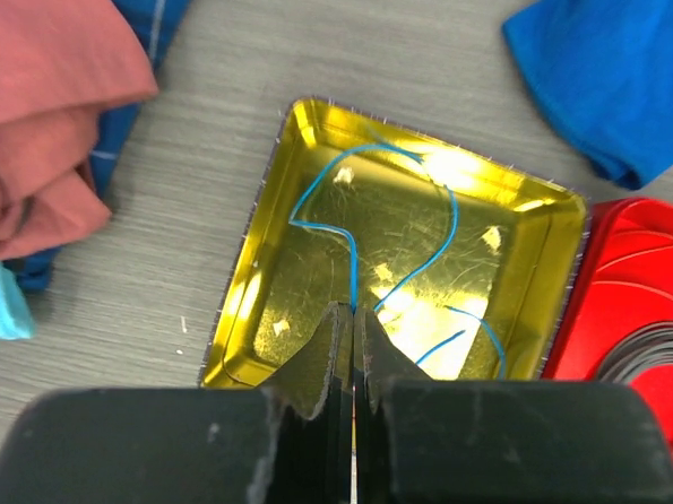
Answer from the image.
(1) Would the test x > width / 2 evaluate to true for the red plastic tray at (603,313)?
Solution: yes
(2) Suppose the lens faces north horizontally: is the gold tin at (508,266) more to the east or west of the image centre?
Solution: east
